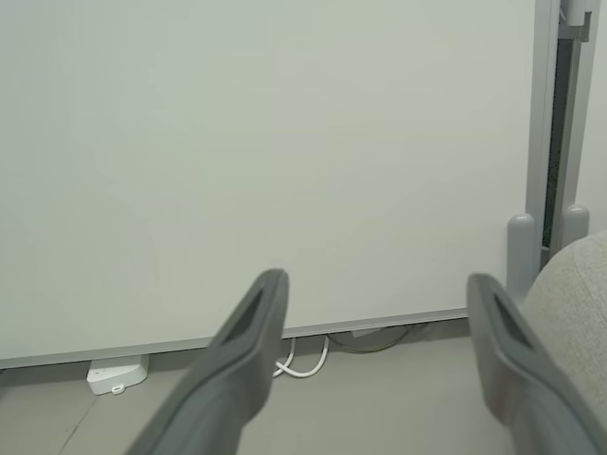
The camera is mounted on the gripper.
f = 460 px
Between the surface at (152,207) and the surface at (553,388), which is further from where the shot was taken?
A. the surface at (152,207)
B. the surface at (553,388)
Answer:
A
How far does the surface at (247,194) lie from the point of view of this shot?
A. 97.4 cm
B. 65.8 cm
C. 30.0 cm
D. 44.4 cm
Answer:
B
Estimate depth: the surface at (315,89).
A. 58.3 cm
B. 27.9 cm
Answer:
A
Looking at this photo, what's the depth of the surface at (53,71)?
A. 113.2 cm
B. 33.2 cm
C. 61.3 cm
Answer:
C
